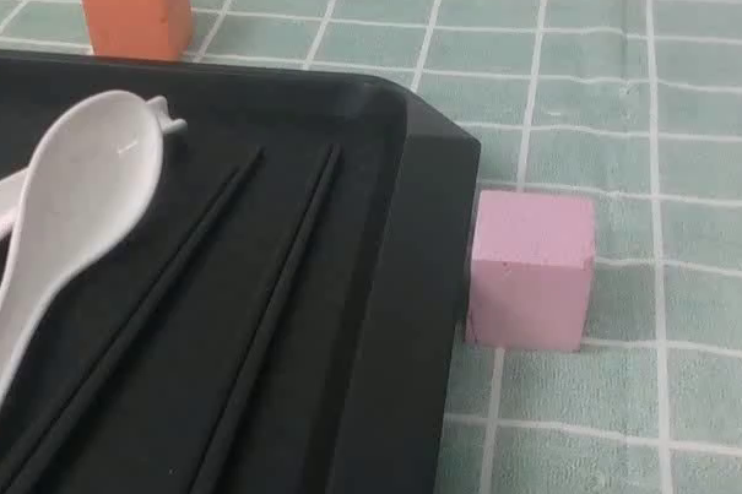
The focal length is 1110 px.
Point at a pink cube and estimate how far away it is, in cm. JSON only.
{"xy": [529, 267], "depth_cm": 31.7}
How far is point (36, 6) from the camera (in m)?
0.51
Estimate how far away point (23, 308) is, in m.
0.34
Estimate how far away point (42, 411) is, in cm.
31.7
